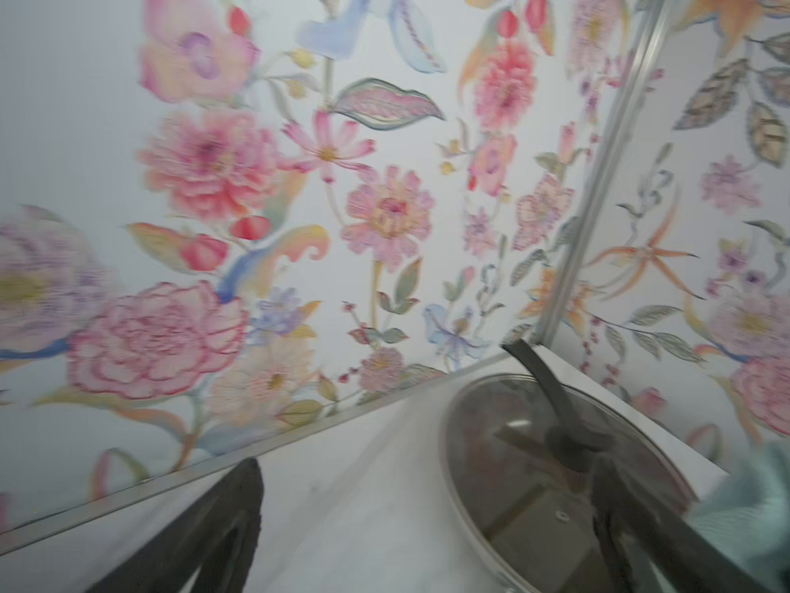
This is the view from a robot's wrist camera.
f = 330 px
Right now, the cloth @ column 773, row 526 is 24.2 cm from the gripper tips.
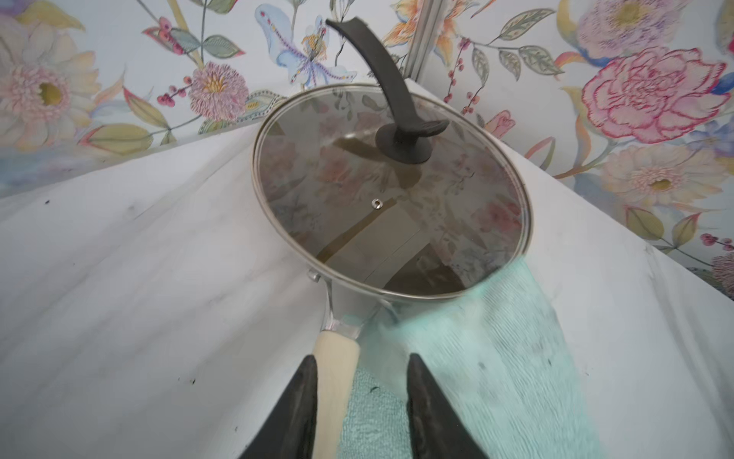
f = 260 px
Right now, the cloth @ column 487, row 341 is 9.9 cm from the gripper tips.
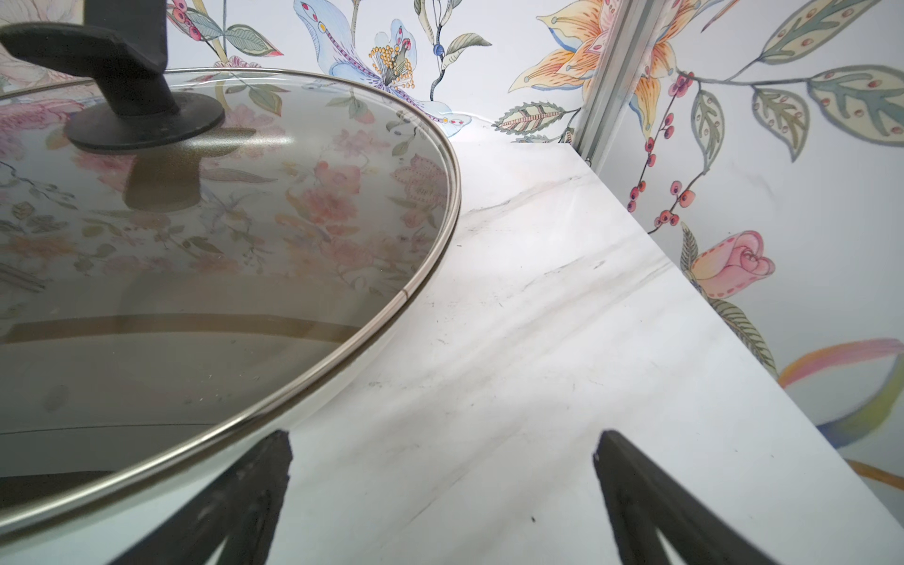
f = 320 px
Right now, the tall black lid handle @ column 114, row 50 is 18.1 cm from the gripper tips.
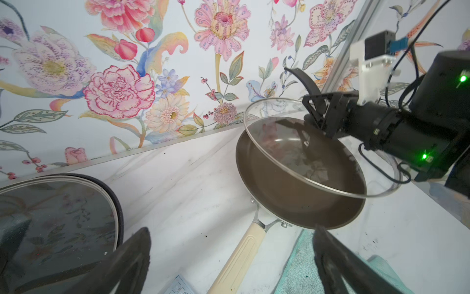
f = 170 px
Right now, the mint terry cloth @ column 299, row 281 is 32.6 cm from the gripper tips.
